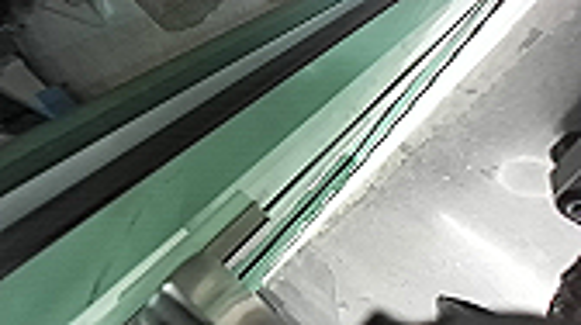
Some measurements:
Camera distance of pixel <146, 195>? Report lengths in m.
approx. 0.151 metres
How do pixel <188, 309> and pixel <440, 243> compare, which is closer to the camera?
pixel <188, 309>
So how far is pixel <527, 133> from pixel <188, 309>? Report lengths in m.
approx. 0.966 metres
